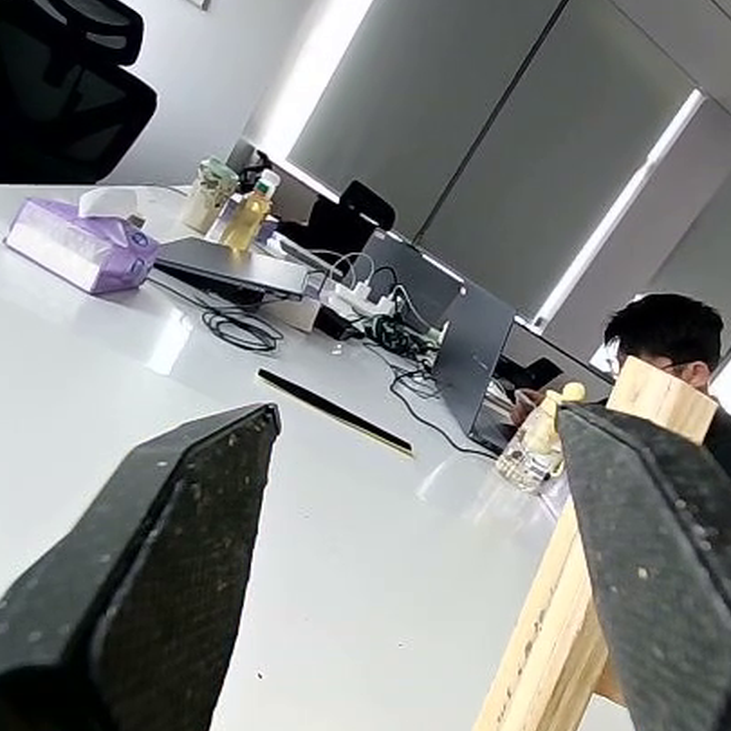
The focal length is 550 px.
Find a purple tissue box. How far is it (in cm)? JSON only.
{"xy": [101, 255], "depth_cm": 54.8}
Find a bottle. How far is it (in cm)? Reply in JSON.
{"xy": [237, 233], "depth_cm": 112.9}
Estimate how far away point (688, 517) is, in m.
0.061
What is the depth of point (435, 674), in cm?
35.2
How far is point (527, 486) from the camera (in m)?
0.855
